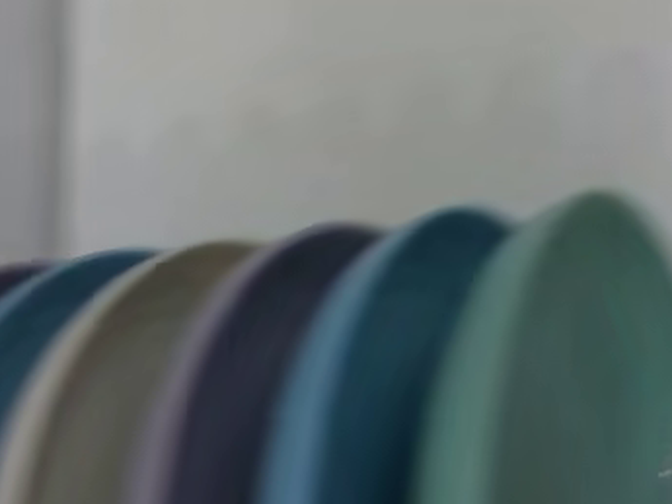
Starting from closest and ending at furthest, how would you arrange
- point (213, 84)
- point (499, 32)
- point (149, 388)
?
point (149, 388) < point (499, 32) < point (213, 84)

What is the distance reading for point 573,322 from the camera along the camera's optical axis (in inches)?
11.77

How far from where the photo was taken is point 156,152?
53.6 cm

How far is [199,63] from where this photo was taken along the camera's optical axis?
531 mm

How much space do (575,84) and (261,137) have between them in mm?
138

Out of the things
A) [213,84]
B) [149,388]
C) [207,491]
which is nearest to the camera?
[207,491]

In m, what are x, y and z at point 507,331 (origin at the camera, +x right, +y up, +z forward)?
(0.036, -0.017, 0.252)

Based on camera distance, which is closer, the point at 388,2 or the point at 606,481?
the point at 606,481

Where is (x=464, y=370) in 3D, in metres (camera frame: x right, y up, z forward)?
(0.027, -0.025, 0.252)

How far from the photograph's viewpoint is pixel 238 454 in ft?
0.923

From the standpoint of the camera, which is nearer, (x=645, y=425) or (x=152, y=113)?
(x=645, y=425)

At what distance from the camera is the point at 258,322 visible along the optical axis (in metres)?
0.296

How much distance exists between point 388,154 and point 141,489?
236mm

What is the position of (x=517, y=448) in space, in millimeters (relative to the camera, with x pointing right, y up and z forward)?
(42, -46, 275)

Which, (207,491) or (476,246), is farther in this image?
(476,246)

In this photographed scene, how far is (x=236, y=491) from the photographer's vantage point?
27.8 centimetres

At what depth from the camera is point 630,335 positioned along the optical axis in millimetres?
332

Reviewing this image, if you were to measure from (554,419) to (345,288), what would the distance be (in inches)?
2.45

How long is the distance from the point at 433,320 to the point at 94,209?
28.6cm

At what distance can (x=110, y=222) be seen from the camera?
1.776 feet

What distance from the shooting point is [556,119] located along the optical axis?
1.465 feet

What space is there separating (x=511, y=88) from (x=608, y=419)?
0.174 metres
